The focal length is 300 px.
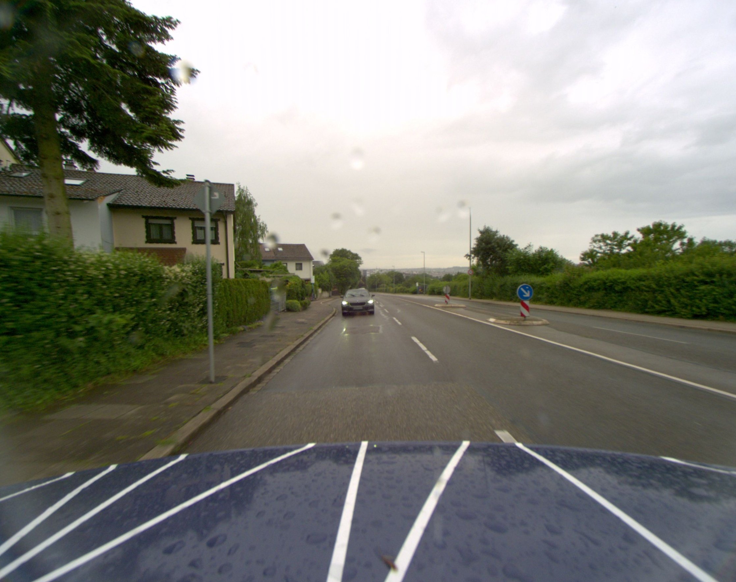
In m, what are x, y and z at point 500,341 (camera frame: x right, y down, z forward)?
(3.79, 1.43, 8.65)

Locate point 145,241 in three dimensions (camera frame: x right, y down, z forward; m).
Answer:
(-12.64, -2.80, 16.89)

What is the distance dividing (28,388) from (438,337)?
8588mm

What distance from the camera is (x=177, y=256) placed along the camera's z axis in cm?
1699

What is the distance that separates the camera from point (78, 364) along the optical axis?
4414 mm

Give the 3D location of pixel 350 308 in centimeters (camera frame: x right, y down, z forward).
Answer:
(-102, 99, 1664)

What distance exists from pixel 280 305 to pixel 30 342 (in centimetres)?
1375

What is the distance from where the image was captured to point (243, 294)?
10.7 metres

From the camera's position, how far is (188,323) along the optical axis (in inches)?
278

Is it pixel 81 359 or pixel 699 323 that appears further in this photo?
pixel 699 323

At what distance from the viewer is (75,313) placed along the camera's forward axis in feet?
13.7

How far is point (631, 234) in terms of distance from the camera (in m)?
23.0

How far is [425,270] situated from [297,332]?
208ft

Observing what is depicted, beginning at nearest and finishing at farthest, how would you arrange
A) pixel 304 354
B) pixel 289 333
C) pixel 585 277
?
pixel 304 354
pixel 289 333
pixel 585 277

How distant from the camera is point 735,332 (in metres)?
9.83

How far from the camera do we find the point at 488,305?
84.8 feet

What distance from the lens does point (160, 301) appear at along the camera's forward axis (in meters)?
5.94

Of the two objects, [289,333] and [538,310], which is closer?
[289,333]

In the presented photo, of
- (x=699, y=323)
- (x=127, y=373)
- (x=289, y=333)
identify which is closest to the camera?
(x=127, y=373)

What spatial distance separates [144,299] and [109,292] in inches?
33.5

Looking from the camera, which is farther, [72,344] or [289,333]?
[289,333]

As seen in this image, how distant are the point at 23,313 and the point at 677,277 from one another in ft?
65.0

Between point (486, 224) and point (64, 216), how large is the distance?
33.2 meters
